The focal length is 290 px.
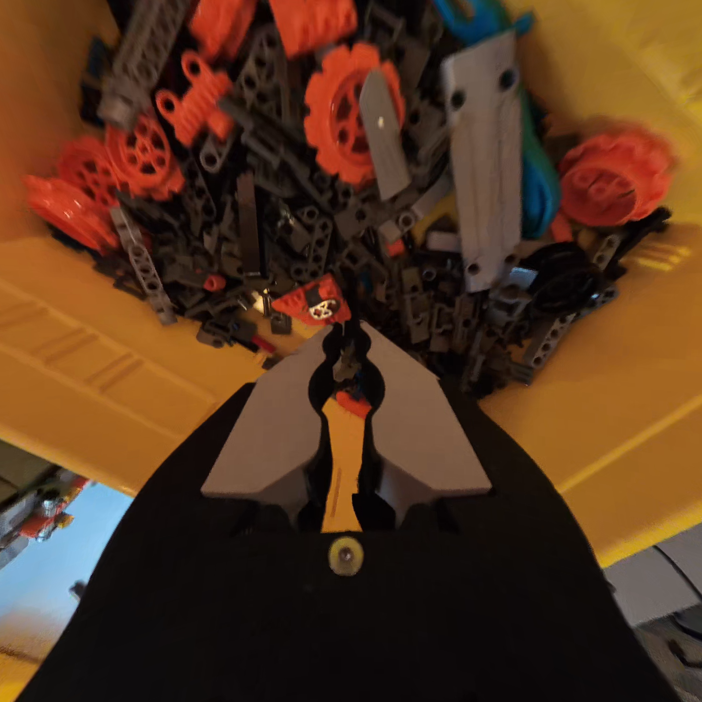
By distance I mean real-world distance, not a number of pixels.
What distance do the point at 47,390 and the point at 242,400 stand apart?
0.291ft

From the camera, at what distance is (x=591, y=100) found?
0.107m

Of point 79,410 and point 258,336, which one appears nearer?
point 79,410

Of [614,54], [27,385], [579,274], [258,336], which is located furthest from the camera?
[258,336]

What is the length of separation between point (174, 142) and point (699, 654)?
2.975 metres

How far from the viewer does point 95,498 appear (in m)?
0.278

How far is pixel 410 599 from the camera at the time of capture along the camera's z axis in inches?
1.78

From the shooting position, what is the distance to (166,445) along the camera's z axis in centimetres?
12.4

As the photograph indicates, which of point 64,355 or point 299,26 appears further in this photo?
point 64,355

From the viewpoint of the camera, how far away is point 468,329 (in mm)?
157

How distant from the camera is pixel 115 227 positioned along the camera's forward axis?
14.7 cm

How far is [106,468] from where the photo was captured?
0.108m

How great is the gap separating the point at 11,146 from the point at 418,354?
0.211m

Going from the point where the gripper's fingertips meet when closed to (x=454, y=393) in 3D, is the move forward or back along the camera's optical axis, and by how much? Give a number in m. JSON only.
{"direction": "back", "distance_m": 0.062}

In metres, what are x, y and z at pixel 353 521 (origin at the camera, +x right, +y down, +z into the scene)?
(0.001, 0.085, 0.147)

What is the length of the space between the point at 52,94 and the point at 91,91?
0.57 inches

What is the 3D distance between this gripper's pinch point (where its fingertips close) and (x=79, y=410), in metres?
0.117

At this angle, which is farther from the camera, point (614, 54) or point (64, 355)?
point (64, 355)

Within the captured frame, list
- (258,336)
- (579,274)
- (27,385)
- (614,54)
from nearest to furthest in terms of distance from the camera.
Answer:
(614,54)
(27,385)
(579,274)
(258,336)

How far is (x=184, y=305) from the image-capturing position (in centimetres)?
15.2

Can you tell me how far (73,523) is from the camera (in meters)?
0.299

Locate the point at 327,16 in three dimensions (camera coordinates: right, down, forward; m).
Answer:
(-0.008, -0.108, 0.095)

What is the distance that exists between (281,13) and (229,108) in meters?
0.035

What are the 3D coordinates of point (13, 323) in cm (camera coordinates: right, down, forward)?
(-14.1, -1.2, 12.3)

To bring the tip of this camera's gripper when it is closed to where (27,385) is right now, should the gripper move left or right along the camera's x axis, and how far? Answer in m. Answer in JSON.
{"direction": "left", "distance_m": 0.121}

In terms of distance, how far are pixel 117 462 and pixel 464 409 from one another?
126 mm

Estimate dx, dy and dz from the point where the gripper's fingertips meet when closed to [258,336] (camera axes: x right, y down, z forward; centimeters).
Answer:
(-5.8, 0.4, 3.5)
